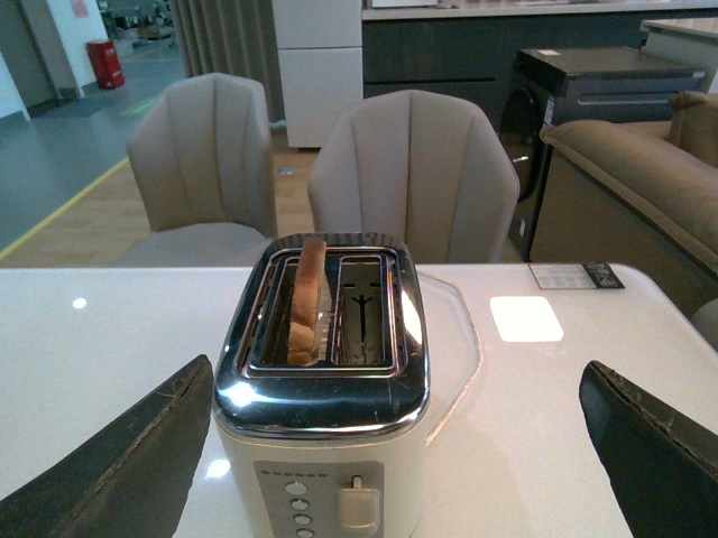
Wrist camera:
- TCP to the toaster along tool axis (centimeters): 10.9
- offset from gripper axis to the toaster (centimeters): 3.0 to the left; 15.1 down
